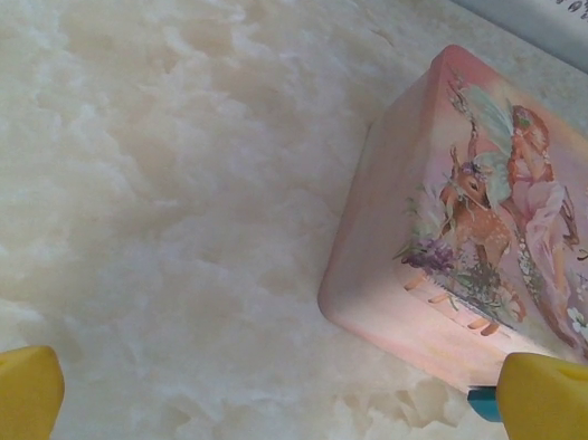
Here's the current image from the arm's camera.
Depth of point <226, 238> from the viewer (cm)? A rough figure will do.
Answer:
25
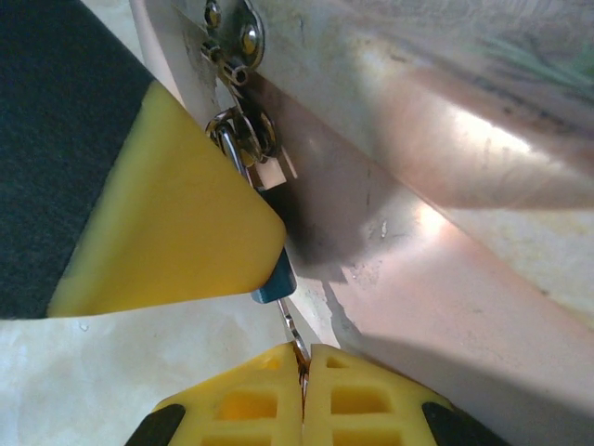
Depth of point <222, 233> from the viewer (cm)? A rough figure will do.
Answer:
6
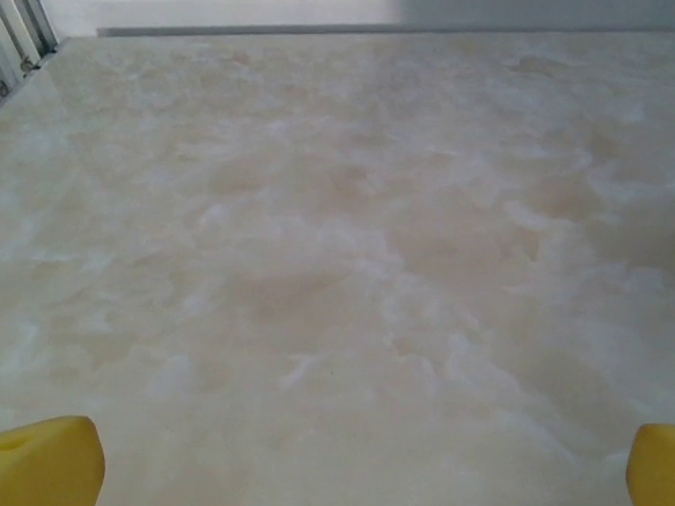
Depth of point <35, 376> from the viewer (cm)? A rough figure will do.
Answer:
21
